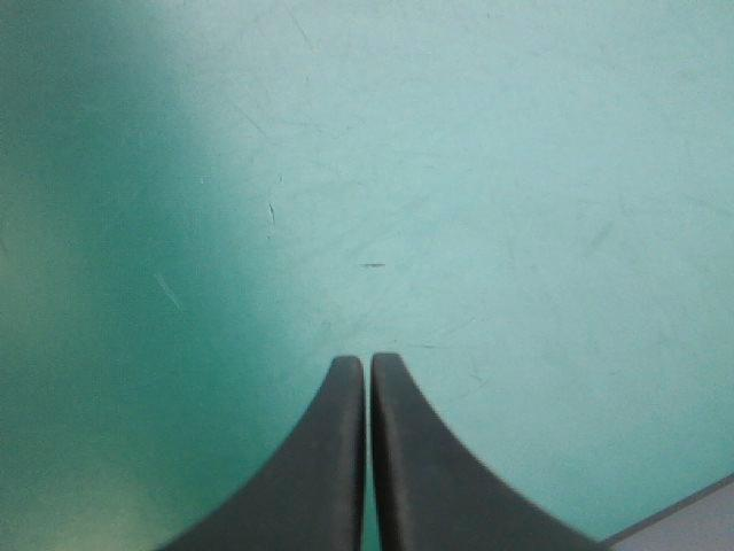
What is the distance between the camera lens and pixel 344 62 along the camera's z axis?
0.27 meters

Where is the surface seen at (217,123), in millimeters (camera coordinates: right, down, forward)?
(-67, -57, 263)

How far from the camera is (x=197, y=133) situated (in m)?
0.26

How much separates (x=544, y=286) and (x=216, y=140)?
16.0 centimetres

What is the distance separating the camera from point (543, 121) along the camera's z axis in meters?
0.27

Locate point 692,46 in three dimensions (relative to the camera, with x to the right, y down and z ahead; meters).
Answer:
(0.161, -0.098, 0.280)

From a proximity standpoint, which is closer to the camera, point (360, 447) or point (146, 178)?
point (360, 447)

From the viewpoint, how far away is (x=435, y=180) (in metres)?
0.26

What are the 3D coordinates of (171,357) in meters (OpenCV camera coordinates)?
(-0.077, 0.045, 0.230)

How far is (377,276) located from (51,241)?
140 millimetres

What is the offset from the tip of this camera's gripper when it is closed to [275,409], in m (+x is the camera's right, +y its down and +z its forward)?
(-0.036, 0.033, 0.104)

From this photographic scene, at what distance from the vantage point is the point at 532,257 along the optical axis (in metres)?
0.25

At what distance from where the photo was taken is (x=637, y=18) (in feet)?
0.93

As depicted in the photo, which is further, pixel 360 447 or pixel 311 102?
pixel 311 102

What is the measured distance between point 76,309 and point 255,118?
0.11m

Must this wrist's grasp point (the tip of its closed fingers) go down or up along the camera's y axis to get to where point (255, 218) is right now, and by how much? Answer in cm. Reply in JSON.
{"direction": "up", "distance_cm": 4.4}

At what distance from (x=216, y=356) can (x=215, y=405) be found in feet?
0.06

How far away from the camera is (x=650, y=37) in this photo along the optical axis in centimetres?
28.1

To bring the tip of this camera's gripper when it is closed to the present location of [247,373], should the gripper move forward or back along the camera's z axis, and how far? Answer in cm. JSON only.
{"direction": "forward", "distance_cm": 10.8}

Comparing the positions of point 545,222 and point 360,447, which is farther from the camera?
point 545,222

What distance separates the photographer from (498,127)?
0.869ft

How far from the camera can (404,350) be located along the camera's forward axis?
9.17 inches

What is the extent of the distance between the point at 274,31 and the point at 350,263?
124 millimetres

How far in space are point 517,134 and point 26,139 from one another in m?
0.22

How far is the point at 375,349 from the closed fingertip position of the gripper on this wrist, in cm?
11.3
